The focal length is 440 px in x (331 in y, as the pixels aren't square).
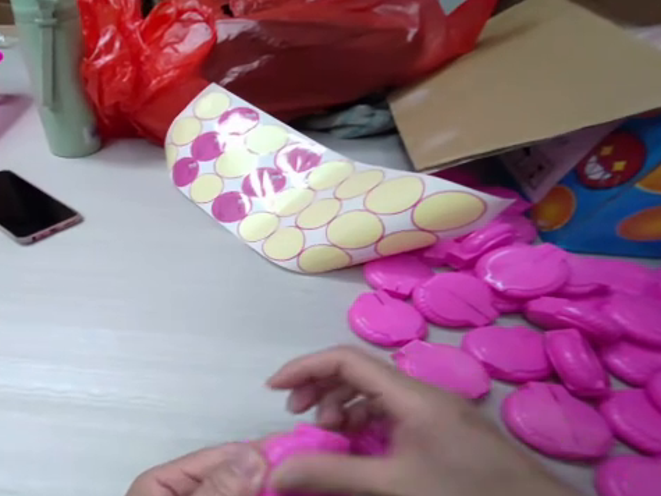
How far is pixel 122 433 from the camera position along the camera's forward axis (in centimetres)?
24.7

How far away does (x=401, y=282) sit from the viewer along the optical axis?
417 mm

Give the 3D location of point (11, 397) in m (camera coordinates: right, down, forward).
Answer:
(-0.207, 0.137, 0.239)

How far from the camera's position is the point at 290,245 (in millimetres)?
408

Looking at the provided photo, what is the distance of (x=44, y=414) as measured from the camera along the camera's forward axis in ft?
0.78

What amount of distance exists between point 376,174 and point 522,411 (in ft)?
0.80

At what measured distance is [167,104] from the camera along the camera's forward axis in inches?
18.94

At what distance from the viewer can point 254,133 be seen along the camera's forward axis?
0.47 meters

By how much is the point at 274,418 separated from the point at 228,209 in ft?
0.86

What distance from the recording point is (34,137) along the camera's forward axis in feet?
1.69

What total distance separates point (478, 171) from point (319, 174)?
0.685 feet

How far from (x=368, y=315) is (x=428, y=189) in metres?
0.13

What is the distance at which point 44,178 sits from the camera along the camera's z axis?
439 mm

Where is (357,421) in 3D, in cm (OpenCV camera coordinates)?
(1.5, 12.9, 26.5)

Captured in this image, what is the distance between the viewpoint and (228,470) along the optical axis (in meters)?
0.18

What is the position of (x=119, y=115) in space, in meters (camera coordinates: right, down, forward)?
(-0.232, -0.210, 0.481)
